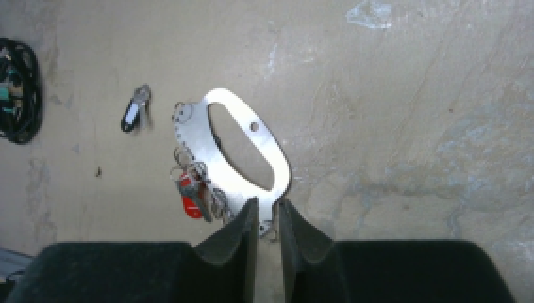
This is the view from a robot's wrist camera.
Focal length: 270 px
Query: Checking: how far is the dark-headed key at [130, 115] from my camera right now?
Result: 319 mm.
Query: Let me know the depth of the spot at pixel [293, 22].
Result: 222 mm.
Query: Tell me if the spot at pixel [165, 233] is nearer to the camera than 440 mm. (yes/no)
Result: Yes.
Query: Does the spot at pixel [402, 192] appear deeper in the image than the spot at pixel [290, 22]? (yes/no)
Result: No.
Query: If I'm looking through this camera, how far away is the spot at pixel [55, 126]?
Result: 422 mm.
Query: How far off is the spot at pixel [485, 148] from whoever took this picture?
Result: 165 mm.
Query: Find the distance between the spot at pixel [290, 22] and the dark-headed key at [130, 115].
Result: 214 mm.
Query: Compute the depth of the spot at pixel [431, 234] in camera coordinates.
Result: 181 mm.
